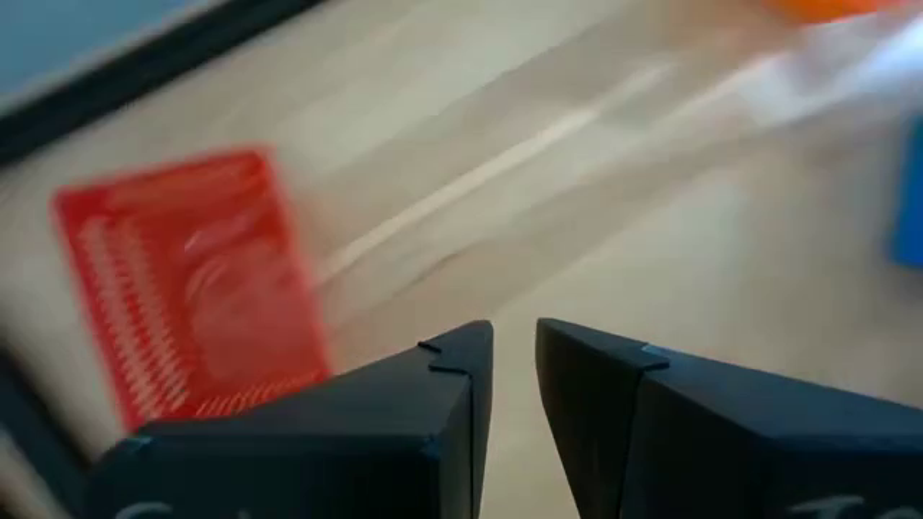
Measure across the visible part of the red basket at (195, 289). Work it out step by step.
True span ≈ 13.1 cm
Edges: (90, 318), (299, 257)
Span in pixels = √((299 − 90)² + (318 − 257)²) = 218 px
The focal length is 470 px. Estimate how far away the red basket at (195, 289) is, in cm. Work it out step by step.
Depth = focal length × true span ÷ span in pixels = 470 × 13.1 ÷ 218 = 28.2 cm
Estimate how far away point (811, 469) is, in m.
0.037
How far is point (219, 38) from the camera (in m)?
0.292
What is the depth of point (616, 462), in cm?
6.1
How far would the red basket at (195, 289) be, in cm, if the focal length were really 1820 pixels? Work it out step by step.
Depth = focal length × true span ÷ span in pixels = 1820 × 13.1 ÷ 218 = 109.4 cm
